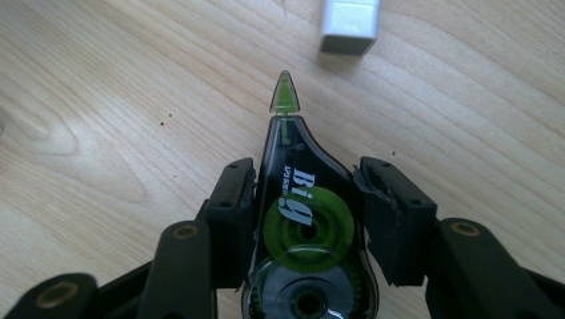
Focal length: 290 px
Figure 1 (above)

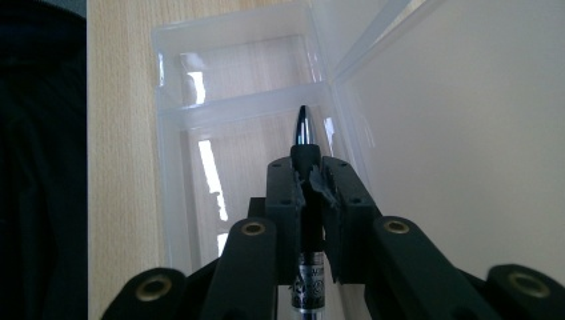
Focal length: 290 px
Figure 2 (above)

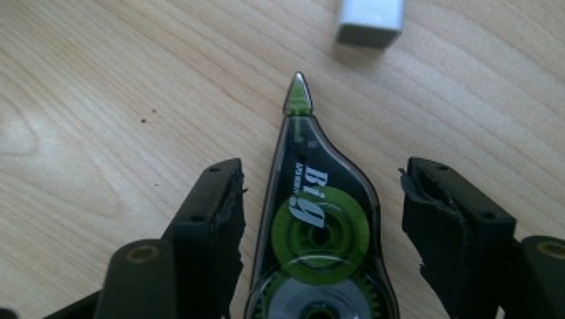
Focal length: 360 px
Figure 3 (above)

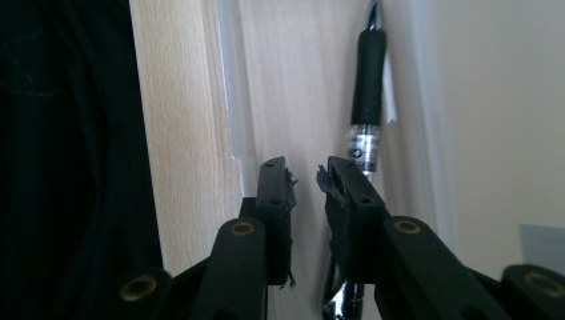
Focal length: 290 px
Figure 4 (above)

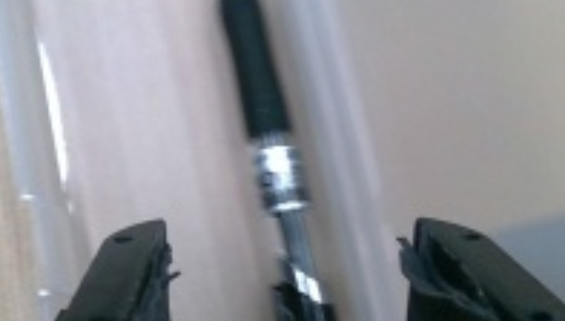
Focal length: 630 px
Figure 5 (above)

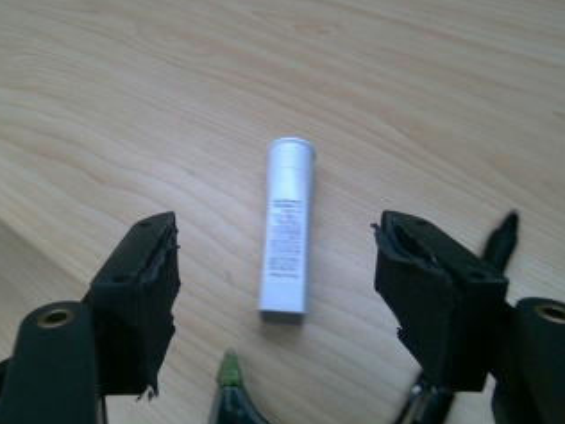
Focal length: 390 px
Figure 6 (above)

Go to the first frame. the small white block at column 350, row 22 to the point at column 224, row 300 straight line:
11.0 centimetres
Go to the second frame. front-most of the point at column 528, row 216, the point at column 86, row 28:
The point at column 528, row 216
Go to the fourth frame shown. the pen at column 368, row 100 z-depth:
11.8 centimetres
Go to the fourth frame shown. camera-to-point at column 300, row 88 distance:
12.8 centimetres
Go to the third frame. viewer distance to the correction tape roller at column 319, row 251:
8.8 centimetres
